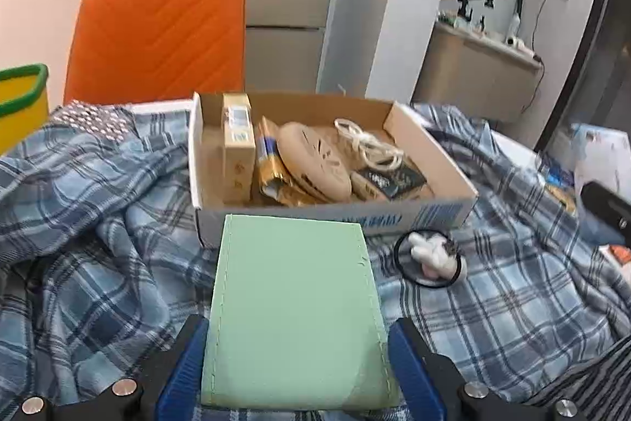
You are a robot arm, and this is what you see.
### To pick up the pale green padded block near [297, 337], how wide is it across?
6.5 centimetres

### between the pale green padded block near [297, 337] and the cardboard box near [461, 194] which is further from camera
The cardboard box

